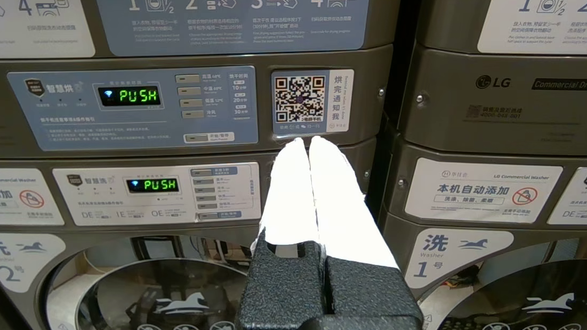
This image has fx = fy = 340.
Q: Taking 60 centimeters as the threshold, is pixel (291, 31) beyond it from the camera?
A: no
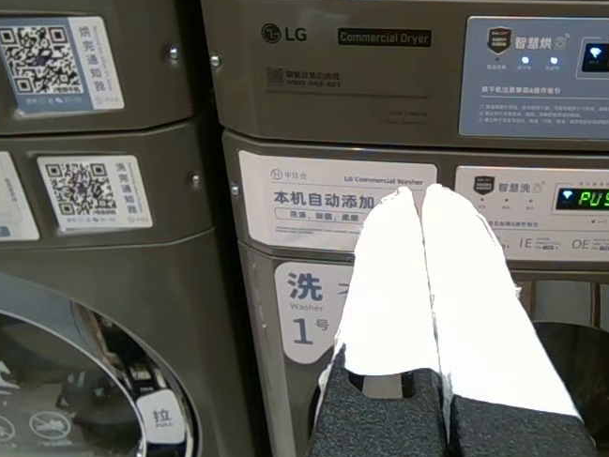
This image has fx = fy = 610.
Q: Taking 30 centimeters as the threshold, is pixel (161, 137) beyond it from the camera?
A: yes
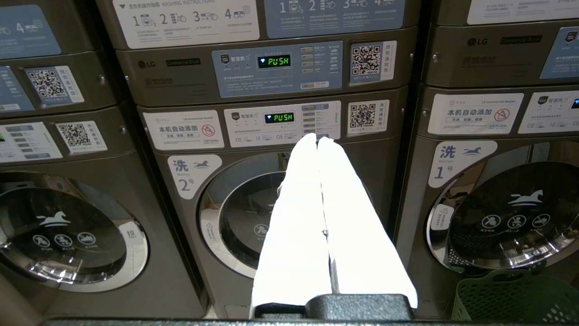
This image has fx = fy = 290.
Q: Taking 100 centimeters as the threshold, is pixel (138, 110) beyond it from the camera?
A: no
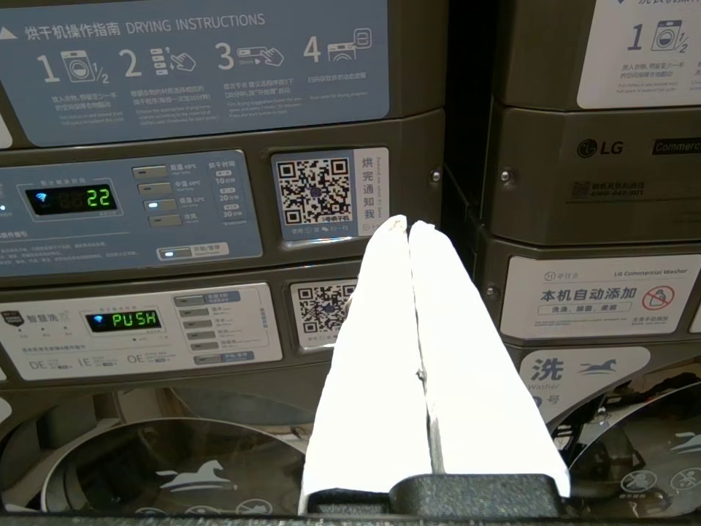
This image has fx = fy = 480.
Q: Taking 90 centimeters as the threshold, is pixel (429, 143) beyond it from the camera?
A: no
